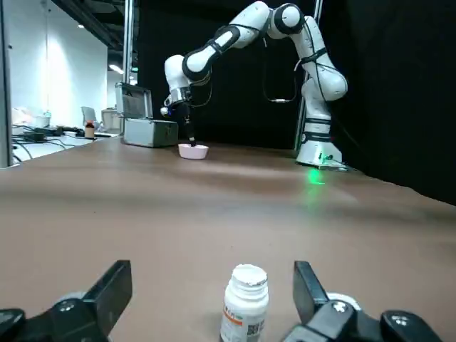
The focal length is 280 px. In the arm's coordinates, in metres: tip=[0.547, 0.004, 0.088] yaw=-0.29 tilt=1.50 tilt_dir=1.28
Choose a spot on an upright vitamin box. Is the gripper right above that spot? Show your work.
Upright vitamin box: pixel (245, 303)
Spot straight below the gripper: below the image
Error right in the image: about 0.024 m
Error up in the image: about 0.033 m
Image right, in the arm's axes = (cos(yaw), sin(yaw)) = (cos(-0.29), sin(-0.29)) = (0.958, -0.286)
Image up, in the arm's axes = (-sin(yaw), cos(yaw)) = (0.286, 0.958)
Move = error right * image right + error up * image up = 0.024 * (0.958, -0.286) + 0.033 * (0.286, 0.958) = (0.032, 0.025) m
Goal = tip + move = (0.547, 0.004) + (0.032, 0.025) = (0.579, 0.029) m
Length of the move = sqrt(0.032^2 + 0.025^2) = 0.041 m
Lined up (within 0.02 m)? 0.041 >= 0.02, so no
